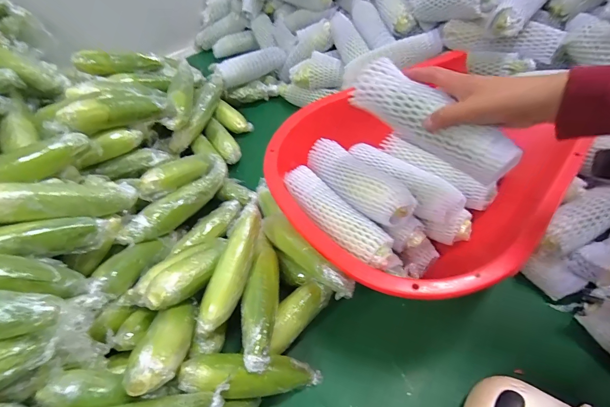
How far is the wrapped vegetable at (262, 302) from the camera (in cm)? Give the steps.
Edges: (268, 241), (247, 371)
Real size ≈ 20.9 cm
Apparent size = √((268 - 247)² + (371 - 241)²) = 132 px
Focal length ≈ 340 px
Distance = focal length · real size / apparent size = 340 · 20.9 / 132 = 53.8 cm
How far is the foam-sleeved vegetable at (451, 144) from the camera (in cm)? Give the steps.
Edges: (359, 72), (508, 171)
Real size ≈ 21.9 cm
Apparent size = √((508 - 359)² + (171 - 72)²) = 179 px
Distance = focal length · real size / apparent size = 340 · 21.9 / 179 = 41.6 cm
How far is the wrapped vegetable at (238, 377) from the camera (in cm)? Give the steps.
Edges: (177, 377), (319, 377)
Real size ≈ 20.4 cm
Apparent size = 319 - 177 = 142 px
Distance = focal length · real size / apparent size = 340 · 20.4 / 142 = 48.8 cm
